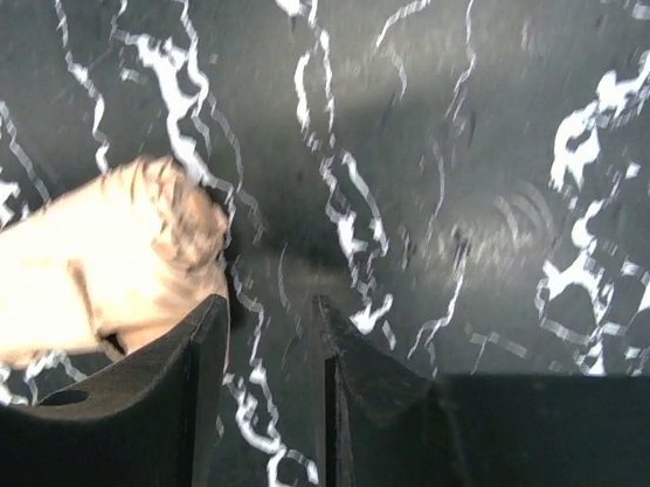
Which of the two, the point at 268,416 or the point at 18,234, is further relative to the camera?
the point at 268,416

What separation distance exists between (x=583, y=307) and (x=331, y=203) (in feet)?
0.363

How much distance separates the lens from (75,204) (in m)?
0.173

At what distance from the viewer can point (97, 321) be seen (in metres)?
0.178

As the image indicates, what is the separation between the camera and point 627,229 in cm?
20.2

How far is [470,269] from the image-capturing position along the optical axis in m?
0.212

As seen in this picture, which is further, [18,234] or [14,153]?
[14,153]

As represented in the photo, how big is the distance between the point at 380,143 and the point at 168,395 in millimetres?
142

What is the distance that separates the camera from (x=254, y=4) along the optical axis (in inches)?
7.57

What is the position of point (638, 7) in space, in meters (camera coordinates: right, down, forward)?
(0.109, -0.082, 0.182)

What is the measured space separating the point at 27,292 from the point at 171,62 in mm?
104

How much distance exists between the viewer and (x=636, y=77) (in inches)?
7.38

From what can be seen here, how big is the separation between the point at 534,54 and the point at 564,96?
0.019 m

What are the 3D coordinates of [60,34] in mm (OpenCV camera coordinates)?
(-109, -87, 201)

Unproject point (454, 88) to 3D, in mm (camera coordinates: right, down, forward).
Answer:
(48, -59, 194)

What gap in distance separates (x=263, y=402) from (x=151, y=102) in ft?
0.472

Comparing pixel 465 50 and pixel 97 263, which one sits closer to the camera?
pixel 97 263

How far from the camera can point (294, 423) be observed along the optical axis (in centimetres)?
23.9

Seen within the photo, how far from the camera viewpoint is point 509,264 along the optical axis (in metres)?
0.210

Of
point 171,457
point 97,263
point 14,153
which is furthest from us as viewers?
point 14,153

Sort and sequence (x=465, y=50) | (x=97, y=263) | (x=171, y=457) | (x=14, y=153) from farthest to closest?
(x=14, y=153)
(x=465, y=50)
(x=97, y=263)
(x=171, y=457)

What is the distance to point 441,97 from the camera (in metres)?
0.195

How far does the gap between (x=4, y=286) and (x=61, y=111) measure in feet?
0.264
